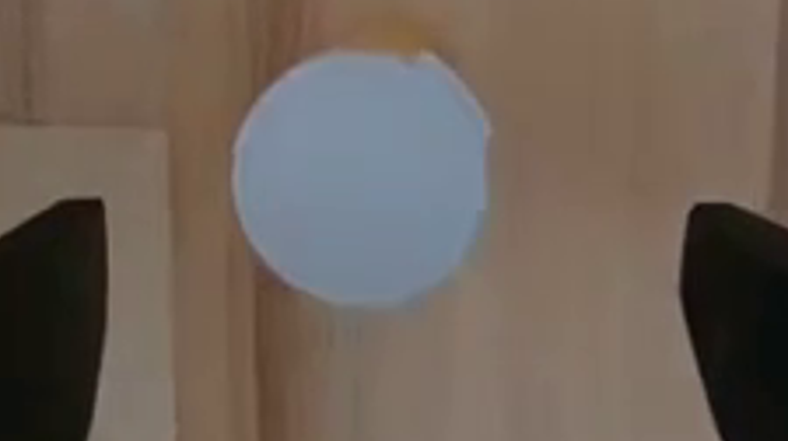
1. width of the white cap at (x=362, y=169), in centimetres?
roughly 2.7cm
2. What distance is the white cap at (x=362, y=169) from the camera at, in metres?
roughly 0.120m
